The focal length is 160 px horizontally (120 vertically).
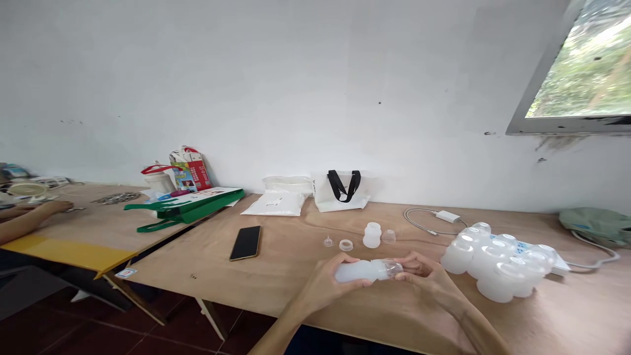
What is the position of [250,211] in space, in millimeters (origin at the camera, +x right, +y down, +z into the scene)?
(-316, 197, 720)

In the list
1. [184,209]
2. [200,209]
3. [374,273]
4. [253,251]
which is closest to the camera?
[374,273]

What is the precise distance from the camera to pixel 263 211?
2.311 ft

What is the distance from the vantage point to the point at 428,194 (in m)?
0.758

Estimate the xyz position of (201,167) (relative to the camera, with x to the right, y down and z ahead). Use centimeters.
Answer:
(-68.4, -9.1, 90.5)

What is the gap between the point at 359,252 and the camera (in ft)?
1.592

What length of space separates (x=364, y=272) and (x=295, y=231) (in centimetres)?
33.7

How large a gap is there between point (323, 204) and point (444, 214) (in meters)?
0.515

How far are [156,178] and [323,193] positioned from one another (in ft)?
3.203

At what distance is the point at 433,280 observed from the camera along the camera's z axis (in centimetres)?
29.2

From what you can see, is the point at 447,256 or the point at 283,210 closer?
the point at 447,256

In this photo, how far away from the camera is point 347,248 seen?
1.634 ft

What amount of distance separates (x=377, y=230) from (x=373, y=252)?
8.8cm

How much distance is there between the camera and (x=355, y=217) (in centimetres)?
68.2

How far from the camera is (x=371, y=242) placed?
19.53 inches

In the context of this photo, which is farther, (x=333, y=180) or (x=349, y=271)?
(x=333, y=180)

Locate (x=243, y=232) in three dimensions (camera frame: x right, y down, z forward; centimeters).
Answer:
(-28.7, 26.3, 58.9)

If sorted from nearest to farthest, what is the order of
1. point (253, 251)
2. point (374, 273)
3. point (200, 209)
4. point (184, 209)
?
point (374, 273) < point (253, 251) < point (184, 209) < point (200, 209)

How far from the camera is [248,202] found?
86.3cm

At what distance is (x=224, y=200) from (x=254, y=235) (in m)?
0.366

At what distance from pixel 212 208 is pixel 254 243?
14.89 inches

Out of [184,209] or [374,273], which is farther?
[184,209]

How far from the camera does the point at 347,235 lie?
566 mm
